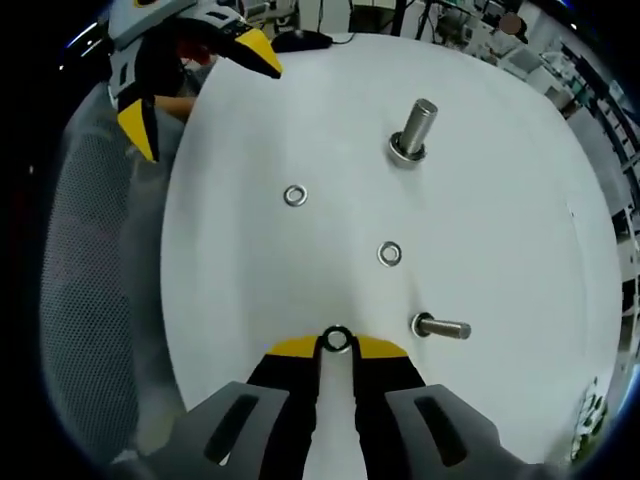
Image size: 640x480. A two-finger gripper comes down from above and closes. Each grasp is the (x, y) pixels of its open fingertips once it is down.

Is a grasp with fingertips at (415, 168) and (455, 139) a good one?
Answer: No

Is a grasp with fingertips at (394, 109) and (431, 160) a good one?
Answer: Yes

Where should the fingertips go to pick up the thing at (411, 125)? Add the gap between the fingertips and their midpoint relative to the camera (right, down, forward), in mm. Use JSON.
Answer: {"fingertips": [[391, 122], [437, 145]], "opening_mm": 41, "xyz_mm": [70, -89, 144]}

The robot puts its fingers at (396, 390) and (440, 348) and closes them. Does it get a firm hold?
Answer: No

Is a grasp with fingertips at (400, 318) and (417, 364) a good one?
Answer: No

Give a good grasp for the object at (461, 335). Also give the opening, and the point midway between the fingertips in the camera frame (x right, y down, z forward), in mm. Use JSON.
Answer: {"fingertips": [[431, 350], [443, 303]], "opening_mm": 32, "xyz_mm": [70, 52, 114]}

